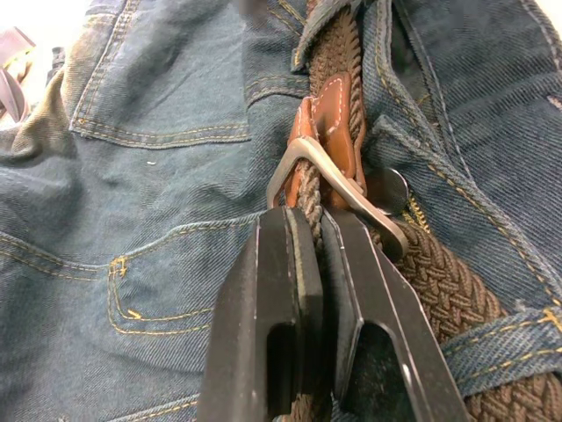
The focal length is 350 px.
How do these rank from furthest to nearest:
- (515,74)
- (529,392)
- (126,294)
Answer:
1. (126,294)
2. (515,74)
3. (529,392)

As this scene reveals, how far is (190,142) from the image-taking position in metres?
0.172

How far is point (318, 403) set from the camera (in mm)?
66

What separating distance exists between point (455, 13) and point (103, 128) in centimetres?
18.2

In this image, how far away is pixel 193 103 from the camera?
188 millimetres

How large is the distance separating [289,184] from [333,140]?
1.7 cm

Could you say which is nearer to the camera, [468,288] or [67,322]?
[468,288]

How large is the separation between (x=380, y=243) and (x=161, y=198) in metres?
0.112

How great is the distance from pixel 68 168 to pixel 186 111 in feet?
0.260

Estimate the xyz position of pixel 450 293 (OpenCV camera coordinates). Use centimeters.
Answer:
(3.7, 1.8, 7.6)

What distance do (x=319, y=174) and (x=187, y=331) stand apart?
68mm

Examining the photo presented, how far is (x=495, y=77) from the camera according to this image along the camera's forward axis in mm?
106

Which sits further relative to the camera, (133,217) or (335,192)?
(133,217)

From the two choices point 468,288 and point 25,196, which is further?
point 25,196

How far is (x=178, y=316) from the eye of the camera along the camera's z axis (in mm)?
118

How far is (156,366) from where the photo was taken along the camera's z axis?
0.118 meters

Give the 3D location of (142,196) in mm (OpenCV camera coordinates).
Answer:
(-69, -7, 174)

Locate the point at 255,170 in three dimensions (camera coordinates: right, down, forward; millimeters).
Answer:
(-9, -14, 124)

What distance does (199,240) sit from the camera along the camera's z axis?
0.396 feet

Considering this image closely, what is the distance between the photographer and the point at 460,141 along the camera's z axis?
0.105m

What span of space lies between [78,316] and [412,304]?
154mm

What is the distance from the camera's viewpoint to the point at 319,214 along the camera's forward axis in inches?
3.19

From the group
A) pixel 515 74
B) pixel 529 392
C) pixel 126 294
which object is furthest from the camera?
pixel 126 294
